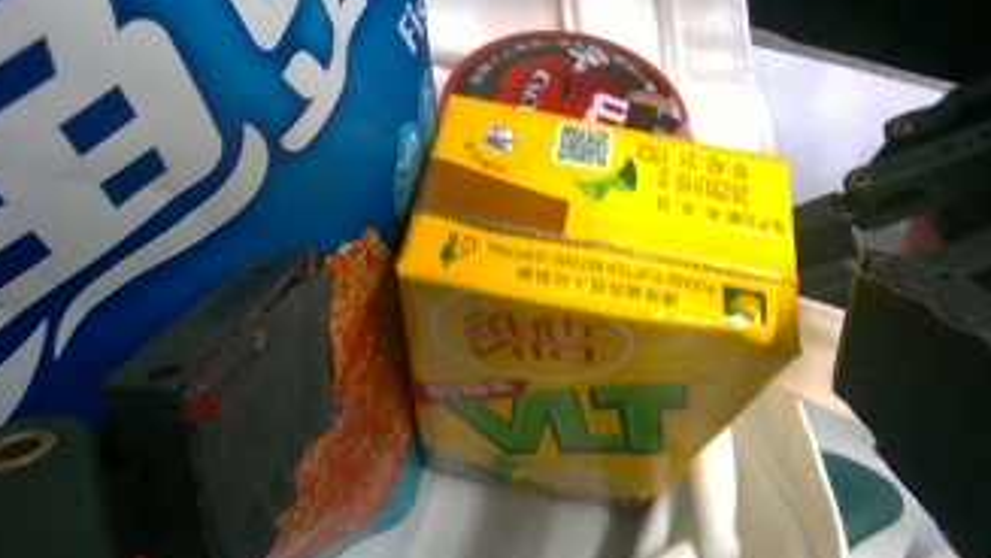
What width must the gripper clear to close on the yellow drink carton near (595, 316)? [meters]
0.063 meters
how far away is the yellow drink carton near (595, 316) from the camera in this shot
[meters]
0.103 meters
